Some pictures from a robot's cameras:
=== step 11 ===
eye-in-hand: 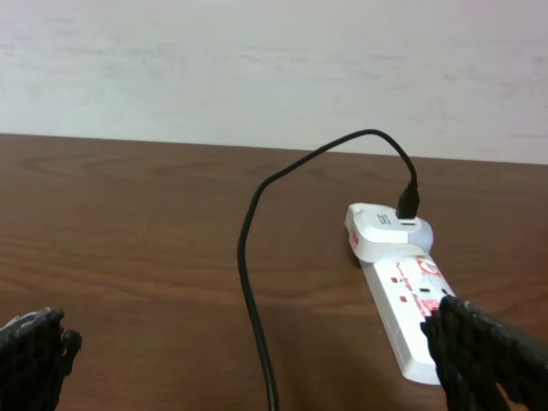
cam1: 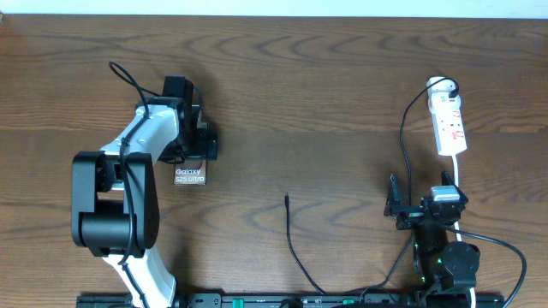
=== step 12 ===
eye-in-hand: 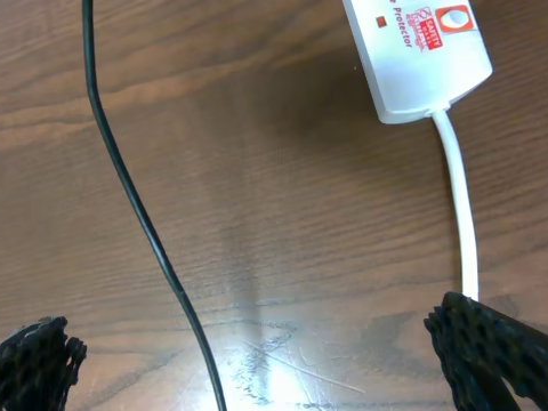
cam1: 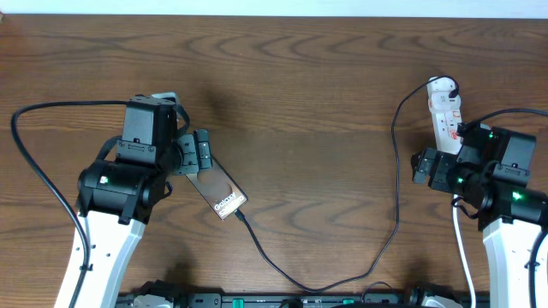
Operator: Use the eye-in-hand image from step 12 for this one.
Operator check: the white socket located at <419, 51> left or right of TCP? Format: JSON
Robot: {"estimate": "right"}
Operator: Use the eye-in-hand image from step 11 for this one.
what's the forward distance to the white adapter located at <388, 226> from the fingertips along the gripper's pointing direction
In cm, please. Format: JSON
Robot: {"estimate_cm": 24.7}
